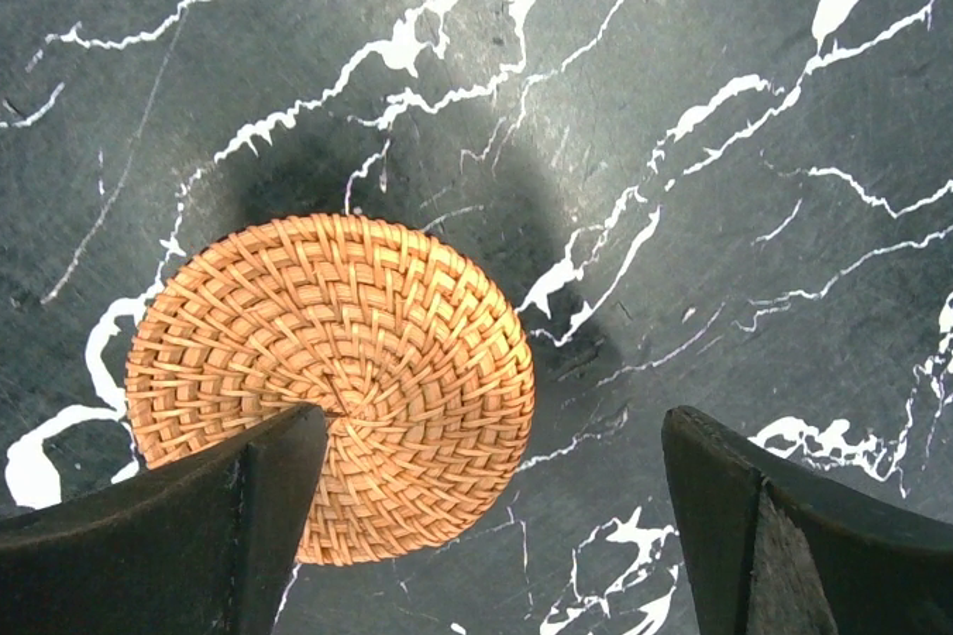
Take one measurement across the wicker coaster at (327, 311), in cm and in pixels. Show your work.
True size ≈ 9.5 cm
Opposite edges: (173, 277), (504, 486)
Apparent size = sqrt((504 - 173)^2 + (486 - 277)^2) = 391 px
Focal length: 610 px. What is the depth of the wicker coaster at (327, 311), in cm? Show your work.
Depth = focal length * true size / apparent size = 610 * 9.5 / 391 = 14.8 cm
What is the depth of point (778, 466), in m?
0.10
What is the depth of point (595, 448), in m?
0.18
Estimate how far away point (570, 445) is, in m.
0.18
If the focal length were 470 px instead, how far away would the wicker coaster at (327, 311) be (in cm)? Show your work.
Depth = focal length * true size / apparent size = 470 * 9.5 / 391 = 11.4 cm
